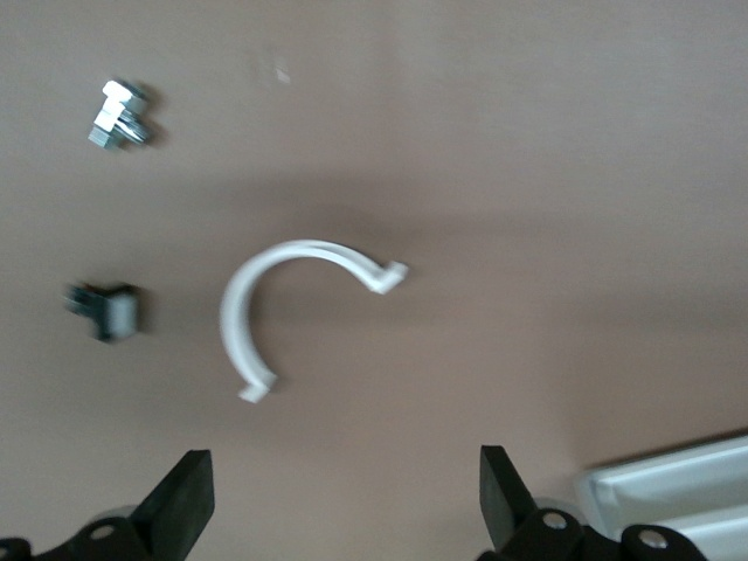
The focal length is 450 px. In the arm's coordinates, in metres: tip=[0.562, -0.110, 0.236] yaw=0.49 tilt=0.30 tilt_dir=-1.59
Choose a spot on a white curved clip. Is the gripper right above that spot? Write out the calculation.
White curved clip: pixel (380, 279)
Spot straight below the gripper: (406, 260)
Gap right in the image: about -0.020 m
Gap up in the image: about -0.011 m
Image right, in the arm's axes = (cos(yaw), sin(yaw)) = (cos(0.49), sin(0.49)) = (0.882, 0.471)
Image up, in the arm's axes = (-sin(yaw), cos(yaw)) = (-0.471, 0.882)
Move = gap right * image right + gap up * image up = -0.020 * (0.882, 0.471) + (-0.011) * (-0.471, 0.882) = (-0.012, -0.019) m
New position = tip + move = (0.562, -0.110) + (-0.012, -0.019) = (0.550, -0.129) m
Distance to move = sqrt((-0.012)^2 + (-0.019)^2) = 0.022 m
Lined up (within 0.02 m)? 0.022 >= 0.02, so no
